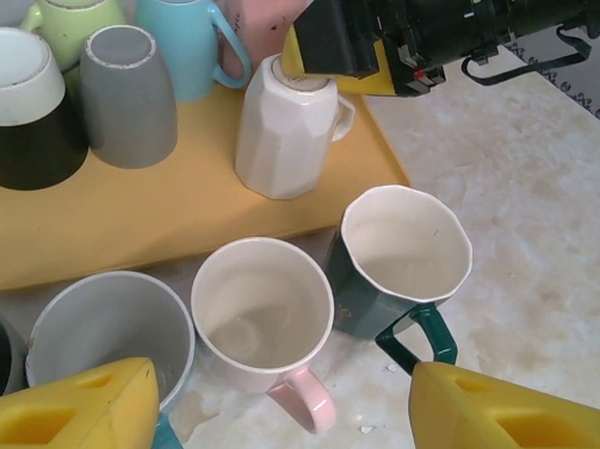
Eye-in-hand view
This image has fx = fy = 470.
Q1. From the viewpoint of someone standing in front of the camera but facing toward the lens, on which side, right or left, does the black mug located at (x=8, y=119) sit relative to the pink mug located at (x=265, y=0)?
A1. right

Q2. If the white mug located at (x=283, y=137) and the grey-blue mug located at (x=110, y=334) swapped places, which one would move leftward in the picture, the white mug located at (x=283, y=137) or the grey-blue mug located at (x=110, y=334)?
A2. the white mug

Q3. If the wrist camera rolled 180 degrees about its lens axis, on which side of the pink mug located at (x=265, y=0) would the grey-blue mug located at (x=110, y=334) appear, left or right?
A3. right

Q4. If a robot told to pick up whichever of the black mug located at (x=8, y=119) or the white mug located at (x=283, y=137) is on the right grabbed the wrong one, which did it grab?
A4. the black mug

